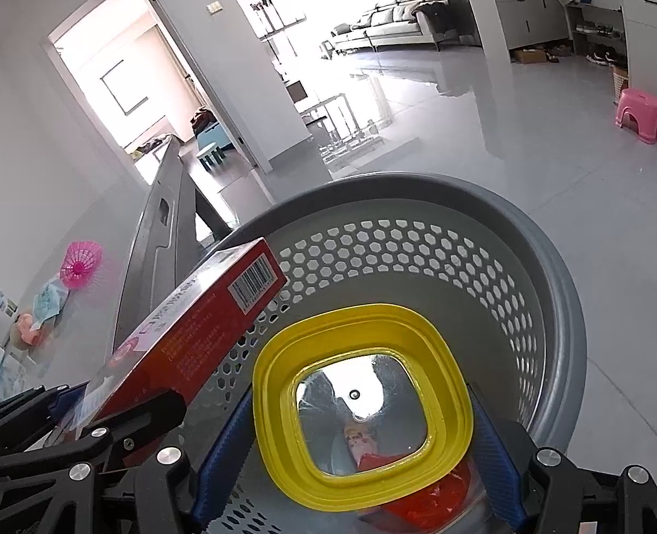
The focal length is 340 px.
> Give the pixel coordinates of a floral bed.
Not in this picture
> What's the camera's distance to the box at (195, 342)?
Roughly 15.3 cm
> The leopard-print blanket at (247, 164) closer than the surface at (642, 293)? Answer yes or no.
Not in frame
